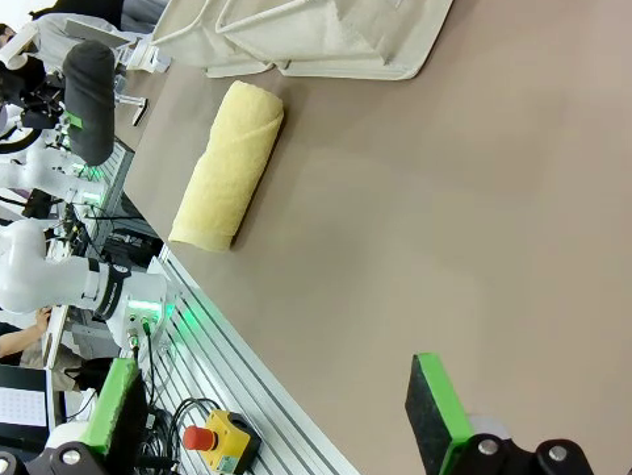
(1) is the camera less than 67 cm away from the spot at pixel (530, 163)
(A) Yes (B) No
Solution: (A)
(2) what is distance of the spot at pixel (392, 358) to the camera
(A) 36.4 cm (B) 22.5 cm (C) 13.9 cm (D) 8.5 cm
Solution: (A)
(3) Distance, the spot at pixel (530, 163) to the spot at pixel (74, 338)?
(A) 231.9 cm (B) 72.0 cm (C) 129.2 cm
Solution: (A)
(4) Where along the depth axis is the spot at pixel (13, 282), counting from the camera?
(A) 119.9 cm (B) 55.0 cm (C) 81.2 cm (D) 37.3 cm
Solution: (C)
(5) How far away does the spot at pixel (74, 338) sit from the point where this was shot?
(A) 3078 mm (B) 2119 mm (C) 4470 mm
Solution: (B)
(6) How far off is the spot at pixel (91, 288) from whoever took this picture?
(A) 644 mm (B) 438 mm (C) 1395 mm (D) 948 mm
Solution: (D)
